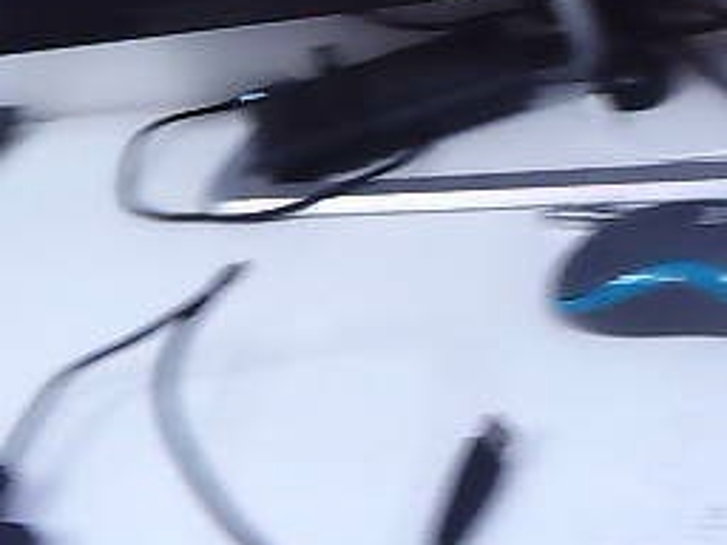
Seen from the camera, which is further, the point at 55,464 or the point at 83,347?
the point at 83,347

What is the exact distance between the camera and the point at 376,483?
44.6 centimetres

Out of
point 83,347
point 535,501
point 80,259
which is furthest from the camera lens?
point 80,259

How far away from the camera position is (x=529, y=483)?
16.91 inches

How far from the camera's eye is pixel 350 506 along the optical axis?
0.441 m

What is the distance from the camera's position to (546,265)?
53.9cm

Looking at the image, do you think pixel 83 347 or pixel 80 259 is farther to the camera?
pixel 80 259

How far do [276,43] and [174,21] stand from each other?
106 millimetres

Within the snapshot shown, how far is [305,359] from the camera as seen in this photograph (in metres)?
0.521

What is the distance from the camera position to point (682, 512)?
15.82 inches

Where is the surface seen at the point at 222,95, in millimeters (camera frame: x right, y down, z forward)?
(-85, -108, 779)

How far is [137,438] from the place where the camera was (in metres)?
0.502

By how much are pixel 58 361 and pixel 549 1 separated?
1.031 ft

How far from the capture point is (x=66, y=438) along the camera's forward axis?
1.685 feet

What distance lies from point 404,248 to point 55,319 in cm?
16.7

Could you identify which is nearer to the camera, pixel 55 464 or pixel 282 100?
pixel 55 464

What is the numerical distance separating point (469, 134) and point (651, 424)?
25.2cm

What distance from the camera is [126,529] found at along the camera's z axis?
0.458 m

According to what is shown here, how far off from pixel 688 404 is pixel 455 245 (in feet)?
0.508

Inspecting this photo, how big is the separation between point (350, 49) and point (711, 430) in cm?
36.4

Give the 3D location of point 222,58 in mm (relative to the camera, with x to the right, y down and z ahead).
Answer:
(-84, -128, 764)

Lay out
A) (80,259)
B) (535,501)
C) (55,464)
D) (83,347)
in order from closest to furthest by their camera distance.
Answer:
1. (535,501)
2. (55,464)
3. (83,347)
4. (80,259)

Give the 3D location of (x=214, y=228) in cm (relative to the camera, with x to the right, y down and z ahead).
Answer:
(-7.4, -2.2, 63.8)
